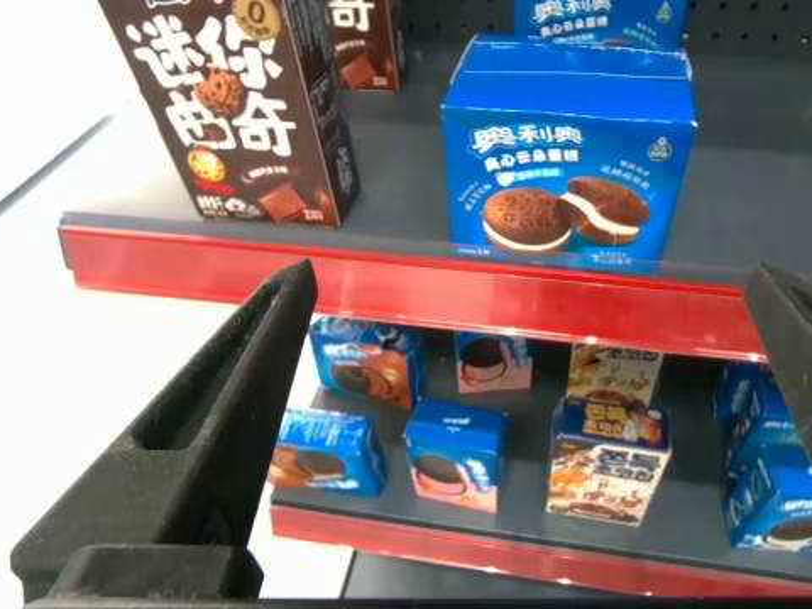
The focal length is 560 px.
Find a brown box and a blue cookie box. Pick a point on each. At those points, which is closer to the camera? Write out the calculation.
Brown box: pixel (229, 58), depth: about 27.3 cm
Blue cookie box: pixel (560, 110), depth: about 24.5 cm
Comparison: 24.5 < 27.3
Closer to the camera: blue cookie box
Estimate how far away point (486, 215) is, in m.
0.29
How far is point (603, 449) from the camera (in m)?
0.53
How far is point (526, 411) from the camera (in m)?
0.69
